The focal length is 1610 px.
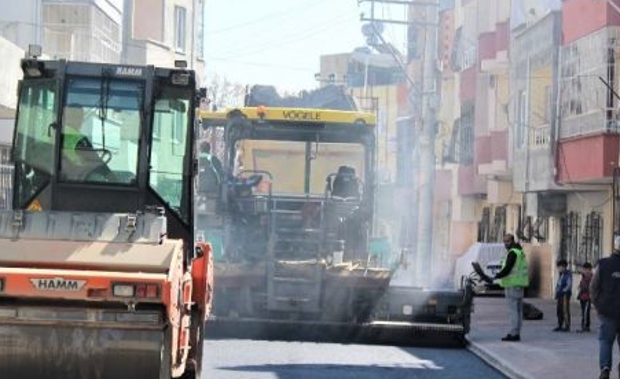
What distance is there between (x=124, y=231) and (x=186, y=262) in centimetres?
133

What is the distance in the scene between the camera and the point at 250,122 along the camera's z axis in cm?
2459

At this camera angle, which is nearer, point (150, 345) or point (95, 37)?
point (150, 345)

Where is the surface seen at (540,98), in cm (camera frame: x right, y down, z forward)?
(584, -231, 4072)

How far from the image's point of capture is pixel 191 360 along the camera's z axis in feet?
50.7

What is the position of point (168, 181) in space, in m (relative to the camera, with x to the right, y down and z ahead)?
(-1.33, -0.07, 15.07)

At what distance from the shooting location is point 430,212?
60.7 m

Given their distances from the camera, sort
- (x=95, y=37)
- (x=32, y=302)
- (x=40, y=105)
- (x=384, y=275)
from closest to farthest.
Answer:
(x=32, y=302) < (x=40, y=105) < (x=384, y=275) < (x=95, y=37)

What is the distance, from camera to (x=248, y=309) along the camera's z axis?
23622 mm

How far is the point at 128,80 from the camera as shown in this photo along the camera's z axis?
596 inches

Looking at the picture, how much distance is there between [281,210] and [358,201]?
1.19 m

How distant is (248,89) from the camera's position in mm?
27291

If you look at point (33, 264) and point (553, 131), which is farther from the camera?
point (553, 131)

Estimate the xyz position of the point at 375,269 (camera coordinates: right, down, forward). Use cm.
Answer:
(96, 117, 2343)

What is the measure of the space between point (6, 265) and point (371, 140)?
11.7 metres

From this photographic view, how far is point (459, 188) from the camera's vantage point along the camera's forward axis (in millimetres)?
55689

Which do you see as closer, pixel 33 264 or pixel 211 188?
pixel 33 264

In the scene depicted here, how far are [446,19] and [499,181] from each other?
54.3ft

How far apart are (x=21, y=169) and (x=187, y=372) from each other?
252 cm

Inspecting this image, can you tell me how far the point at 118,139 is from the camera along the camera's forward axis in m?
15.1

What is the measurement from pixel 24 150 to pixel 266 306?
8538 mm

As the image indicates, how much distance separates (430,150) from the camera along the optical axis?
54.2 meters

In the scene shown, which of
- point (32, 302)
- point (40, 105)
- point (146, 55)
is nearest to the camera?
point (32, 302)
